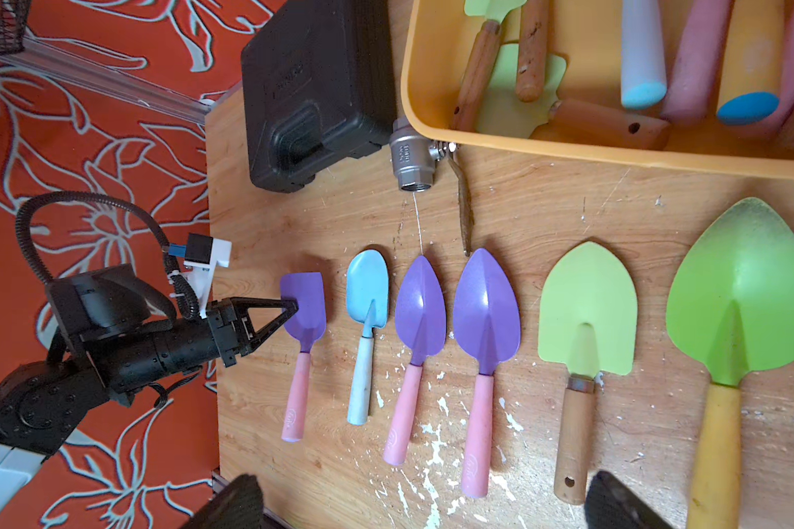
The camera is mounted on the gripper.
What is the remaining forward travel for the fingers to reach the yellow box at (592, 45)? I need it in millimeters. I'd say 259 millimeters.
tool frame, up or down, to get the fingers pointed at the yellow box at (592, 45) In the end effector's frame, the vertical direction toward the yellow box at (592, 45) is up.
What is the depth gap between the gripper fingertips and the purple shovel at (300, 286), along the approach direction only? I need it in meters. Around 0.369 meters to go.
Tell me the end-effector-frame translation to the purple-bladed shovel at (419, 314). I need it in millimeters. Move the gripper 8 millimeters left, 97 millimeters down and 270 millimeters forward.
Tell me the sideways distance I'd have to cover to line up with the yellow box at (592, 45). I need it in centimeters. It's 12.9 centimeters right.
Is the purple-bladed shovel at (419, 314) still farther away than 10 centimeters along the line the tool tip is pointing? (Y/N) Y.
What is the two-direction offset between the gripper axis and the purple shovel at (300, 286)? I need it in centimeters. Aligning the claw with the purple shovel at (300, 286) in the tool frame takes 17.5 centimeters left and 11.2 centimeters down.
